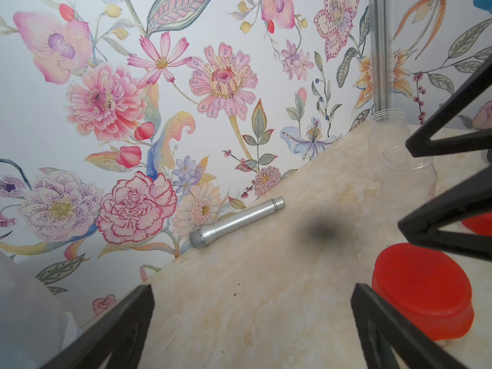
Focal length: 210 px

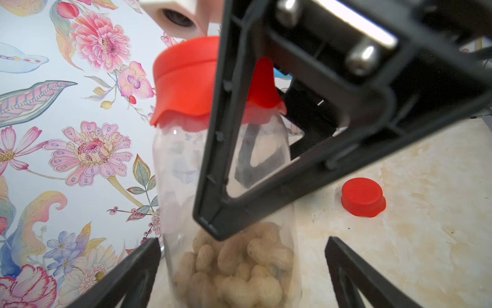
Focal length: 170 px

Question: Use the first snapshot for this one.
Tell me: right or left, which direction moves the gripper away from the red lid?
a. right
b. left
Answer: b

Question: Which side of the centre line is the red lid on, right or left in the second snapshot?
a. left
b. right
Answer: b

